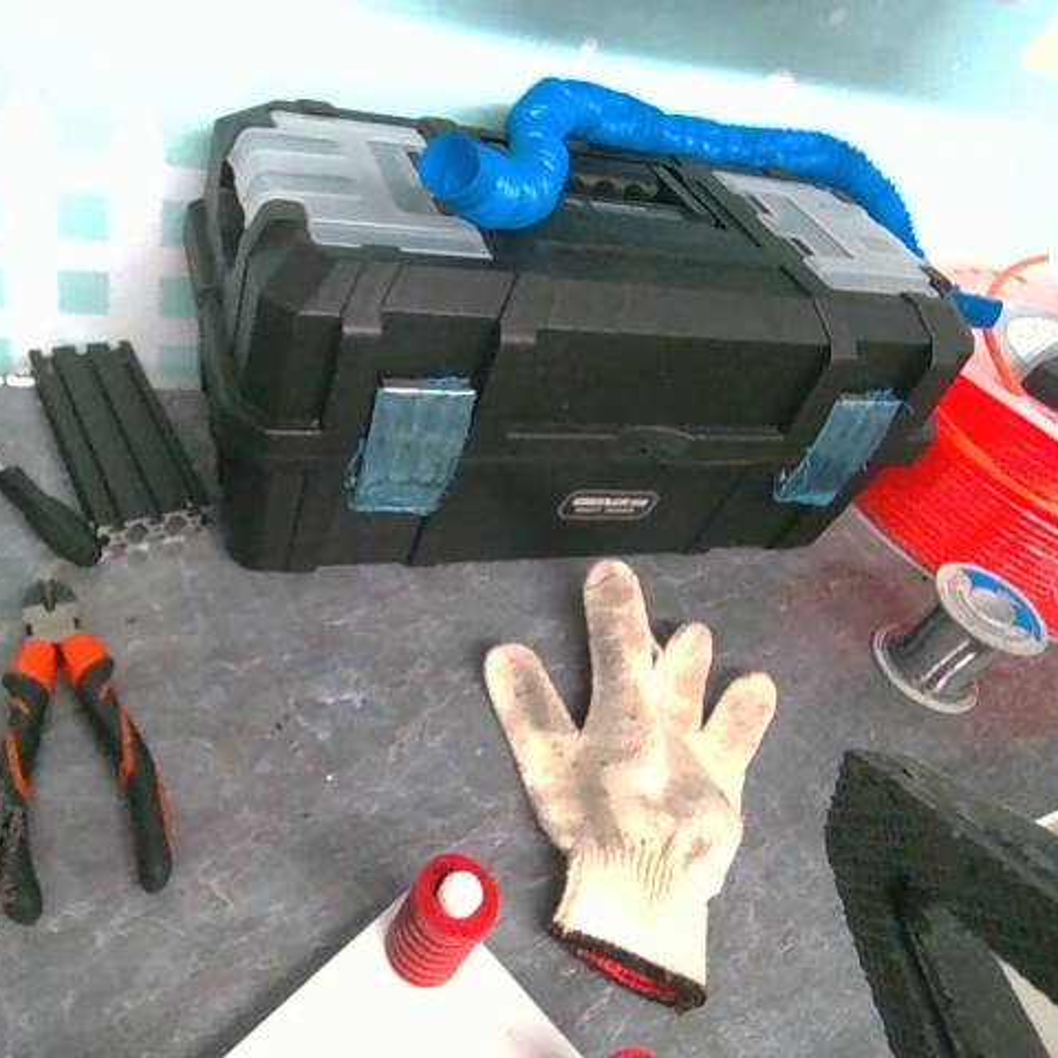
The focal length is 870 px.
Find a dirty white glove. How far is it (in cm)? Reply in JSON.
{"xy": [638, 792], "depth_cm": 38.7}
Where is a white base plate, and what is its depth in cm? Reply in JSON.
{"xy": [353, 1012], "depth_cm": 31.0}
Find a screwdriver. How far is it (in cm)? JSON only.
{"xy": [60, 527], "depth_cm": 42.6}
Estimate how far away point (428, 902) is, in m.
0.291
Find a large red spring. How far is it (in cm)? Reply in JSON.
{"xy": [446, 915], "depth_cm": 28.9}
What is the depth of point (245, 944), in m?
0.331
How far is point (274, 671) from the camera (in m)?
0.419
